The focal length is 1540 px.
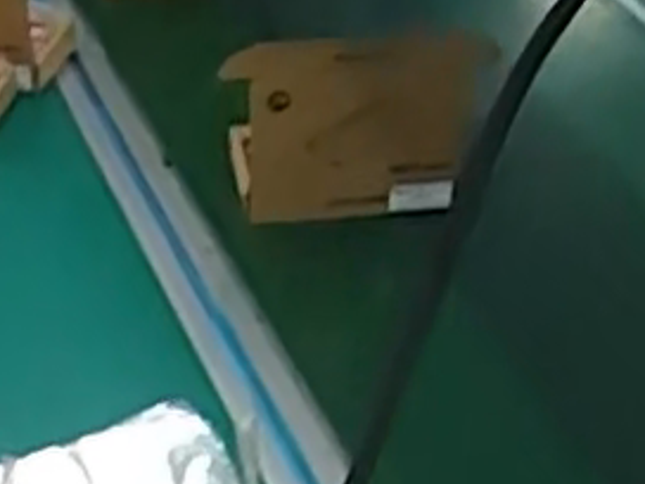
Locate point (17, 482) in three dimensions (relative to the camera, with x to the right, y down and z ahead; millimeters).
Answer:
(-142, 112, 707)

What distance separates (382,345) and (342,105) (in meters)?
0.196

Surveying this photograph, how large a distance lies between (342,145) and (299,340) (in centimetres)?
15.7

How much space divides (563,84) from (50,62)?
49.3 cm

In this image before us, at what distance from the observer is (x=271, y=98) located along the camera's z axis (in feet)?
2.942

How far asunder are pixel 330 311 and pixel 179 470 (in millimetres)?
304

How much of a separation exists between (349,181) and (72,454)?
0.293 metres

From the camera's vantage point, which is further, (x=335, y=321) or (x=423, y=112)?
(x=335, y=321)

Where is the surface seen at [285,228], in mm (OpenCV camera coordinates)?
(-23, -8, 973)

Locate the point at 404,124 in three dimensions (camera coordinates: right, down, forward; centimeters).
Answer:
(4.8, -6.9, 91.5)

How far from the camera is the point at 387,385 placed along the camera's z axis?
103.8cm

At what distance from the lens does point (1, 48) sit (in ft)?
3.406

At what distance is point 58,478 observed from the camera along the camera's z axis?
28.10 inches

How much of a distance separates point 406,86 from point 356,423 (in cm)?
26.6

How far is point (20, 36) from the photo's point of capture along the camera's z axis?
3.403 ft

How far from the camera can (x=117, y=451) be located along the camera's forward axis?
733 millimetres

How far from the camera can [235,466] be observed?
2.398ft

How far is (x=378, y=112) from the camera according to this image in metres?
0.908

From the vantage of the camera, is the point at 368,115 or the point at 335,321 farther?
the point at 335,321

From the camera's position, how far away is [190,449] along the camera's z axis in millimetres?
732
